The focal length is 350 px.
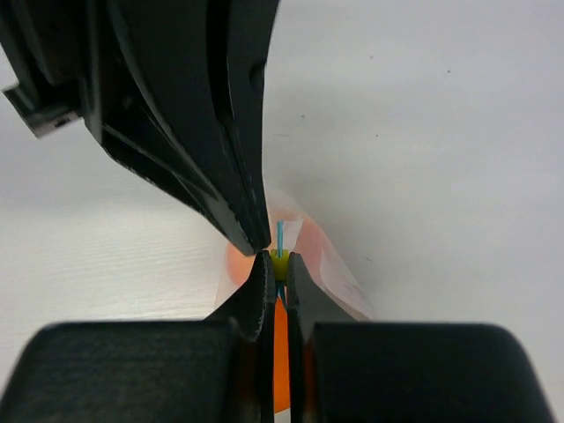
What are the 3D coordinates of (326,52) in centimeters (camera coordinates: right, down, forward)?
(4.4, -17.6, 37.2)

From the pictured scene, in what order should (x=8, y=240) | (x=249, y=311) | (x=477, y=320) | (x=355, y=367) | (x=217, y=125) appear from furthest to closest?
(x=477, y=320)
(x=8, y=240)
(x=217, y=125)
(x=249, y=311)
(x=355, y=367)

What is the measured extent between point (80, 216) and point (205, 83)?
0.931 feet

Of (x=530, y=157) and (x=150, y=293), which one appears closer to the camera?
(x=150, y=293)

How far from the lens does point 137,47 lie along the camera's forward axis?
0.228ft

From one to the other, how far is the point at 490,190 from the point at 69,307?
43.5 centimetres

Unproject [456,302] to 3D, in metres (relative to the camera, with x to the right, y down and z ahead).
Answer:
(0.174, 0.089, 0.350)

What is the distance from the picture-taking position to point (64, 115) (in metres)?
0.124

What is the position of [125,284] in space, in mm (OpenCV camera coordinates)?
(-146, 63, 314)

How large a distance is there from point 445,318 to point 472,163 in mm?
169

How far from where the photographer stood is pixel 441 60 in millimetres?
389

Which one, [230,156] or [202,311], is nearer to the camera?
[230,156]

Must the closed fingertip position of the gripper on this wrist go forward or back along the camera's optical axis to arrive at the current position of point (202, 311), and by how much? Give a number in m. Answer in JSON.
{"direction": "forward", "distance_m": 0.169}

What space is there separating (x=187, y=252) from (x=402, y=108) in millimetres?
271

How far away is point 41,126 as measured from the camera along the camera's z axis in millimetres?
121

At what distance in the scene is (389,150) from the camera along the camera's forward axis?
0.365 meters

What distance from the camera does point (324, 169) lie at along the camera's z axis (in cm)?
35.3

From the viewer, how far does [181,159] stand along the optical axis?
130 mm

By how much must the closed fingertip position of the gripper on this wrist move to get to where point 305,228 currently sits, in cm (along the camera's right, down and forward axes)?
(2.1, -0.6, 18.7)

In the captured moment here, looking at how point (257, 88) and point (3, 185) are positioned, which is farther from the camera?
point (3, 185)

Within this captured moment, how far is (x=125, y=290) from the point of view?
0.313 m

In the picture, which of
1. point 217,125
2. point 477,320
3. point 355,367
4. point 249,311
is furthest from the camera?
point 477,320

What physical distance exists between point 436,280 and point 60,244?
36.4 centimetres

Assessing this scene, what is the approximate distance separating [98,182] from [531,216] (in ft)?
1.478

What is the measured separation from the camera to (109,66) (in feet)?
0.291

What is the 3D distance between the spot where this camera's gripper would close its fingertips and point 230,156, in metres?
0.053

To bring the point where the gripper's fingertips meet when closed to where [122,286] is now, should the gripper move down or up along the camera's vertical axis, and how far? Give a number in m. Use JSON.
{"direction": "down", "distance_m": 0.046}
